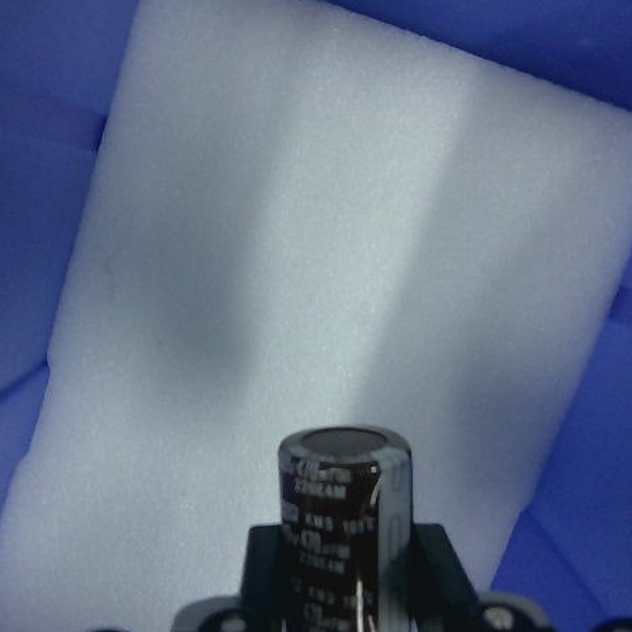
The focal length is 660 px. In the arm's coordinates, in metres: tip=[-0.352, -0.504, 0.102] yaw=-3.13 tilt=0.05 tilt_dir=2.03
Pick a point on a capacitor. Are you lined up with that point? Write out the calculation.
Capacitor: pixel (345, 498)
Where the gripper would land: (346, 564)
Error right in the picture: about -0.003 m
Error up in the picture: about 0.027 m
Picture right, in the arm's axes = (cos(yaw), sin(yaw)) = (cos(-3.13), sin(-3.13)) = (-1.000, -0.012)
Picture up, in the arm's axes = (-sin(yaw), cos(yaw)) = (0.012, -1.000)
Move = error right * picture right + error up * picture up = -0.003 * (-1.000, -0.012) + 0.027 * (0.012, -1.000) = (0.003, -0.027) m
Goal = tip + move = (-0.352, -0.504) + (0.003, -0.027) = (-0.349, -0.531) m
Length of the move = sqrt(0.003^2 + (-0.027)^2) = 0.027 m
Lined up (within 0.02 m)? 0.027 >= 0.02, so no
